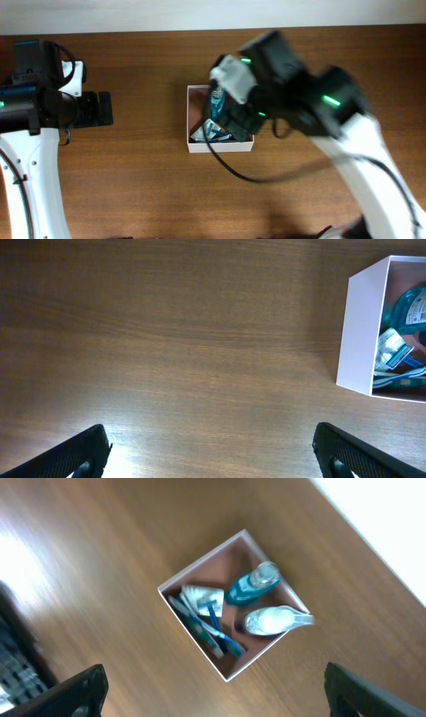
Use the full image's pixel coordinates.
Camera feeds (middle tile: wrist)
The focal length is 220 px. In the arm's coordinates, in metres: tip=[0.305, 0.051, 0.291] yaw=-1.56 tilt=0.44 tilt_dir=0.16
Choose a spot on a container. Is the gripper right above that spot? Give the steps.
Container: at (363, 332)
Where the gripper would land: (225, 373)
Gap right in the image: about 0.206 m
Gap up in the image: about 0.070 m
Image right, in the arm's axes = (cos(yaw), sin(yaw)) = (cos(-1.56), sin(-1.56)) = (0.011, -1.000)
Image up, in the arm's axes = (-sin(yaw), cos(yaw)) = (1.000, 0.011)
Move = gap right * image right + gap up * image up = 0.206 * (0.011, -1.000) + 0.070 * (1.000, 0.011) = (0.072, -0.205) m
Goal = tip + move = (0.305, 0.051) + (0.072, -0.205) = (0.377, -0.154) m
Distance to move = sqrt(0.072^2 + (-0.205)^2) = 0.217 m
Lined up (within 0.02 m)? 0.217 >= 0.02, so no
